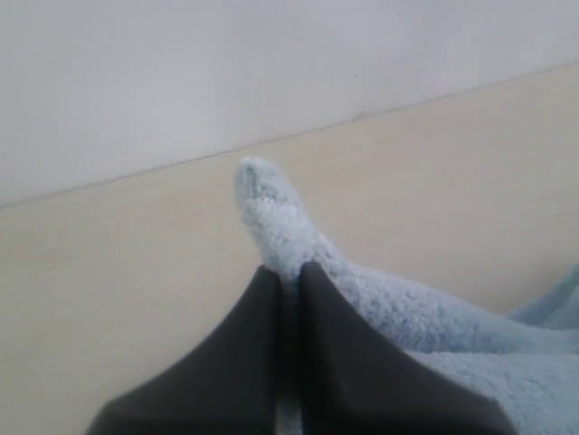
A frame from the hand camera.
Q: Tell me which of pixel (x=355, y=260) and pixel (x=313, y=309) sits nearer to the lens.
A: pixel (x=313, y=309)
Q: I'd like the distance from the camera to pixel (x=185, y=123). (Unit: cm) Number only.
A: 51.8
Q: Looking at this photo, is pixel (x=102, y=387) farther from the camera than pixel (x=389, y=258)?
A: No
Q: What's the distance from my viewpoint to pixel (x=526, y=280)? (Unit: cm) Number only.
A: 41.0
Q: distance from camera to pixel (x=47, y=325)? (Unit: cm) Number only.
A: 39.9
